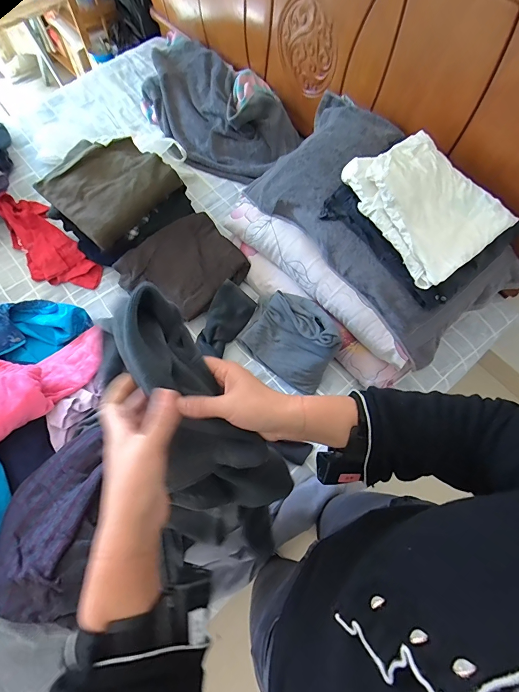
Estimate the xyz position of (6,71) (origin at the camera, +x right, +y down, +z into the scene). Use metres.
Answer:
(-1.300, -1.405, 1.781)

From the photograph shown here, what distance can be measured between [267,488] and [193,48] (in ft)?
4.912

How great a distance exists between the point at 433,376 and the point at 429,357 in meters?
0.151

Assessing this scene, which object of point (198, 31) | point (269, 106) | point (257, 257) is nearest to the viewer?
point (257, 257)

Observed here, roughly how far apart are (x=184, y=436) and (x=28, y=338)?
78.5cm

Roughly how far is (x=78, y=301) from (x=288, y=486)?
0.840 m

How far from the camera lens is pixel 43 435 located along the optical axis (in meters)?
0.761

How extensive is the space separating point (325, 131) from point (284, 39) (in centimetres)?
36.0

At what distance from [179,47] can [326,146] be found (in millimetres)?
833

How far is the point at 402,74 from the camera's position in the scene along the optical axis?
94.8 centimetres

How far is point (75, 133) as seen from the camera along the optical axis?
3.837 ft

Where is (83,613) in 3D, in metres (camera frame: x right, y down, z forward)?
(-0.125, 0.189, 0.244)

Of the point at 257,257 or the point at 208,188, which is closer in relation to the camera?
the point at 257,257

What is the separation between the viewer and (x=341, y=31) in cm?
89.9

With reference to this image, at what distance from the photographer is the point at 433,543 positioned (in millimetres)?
235

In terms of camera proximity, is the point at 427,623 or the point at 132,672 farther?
the point at 132,672

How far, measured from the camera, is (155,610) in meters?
0.264

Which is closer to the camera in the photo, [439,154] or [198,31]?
[439,154]

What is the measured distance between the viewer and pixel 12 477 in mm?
724

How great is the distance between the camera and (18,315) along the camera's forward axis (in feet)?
3.001

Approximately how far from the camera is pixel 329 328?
78.7cm

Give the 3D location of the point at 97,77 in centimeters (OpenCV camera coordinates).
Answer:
(-61.6, -102.1, 132.4)

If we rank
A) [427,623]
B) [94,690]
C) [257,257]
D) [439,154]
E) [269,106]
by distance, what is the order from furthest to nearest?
[269,106] > [257,257] > [439,154] > [94,690] > [427,623]
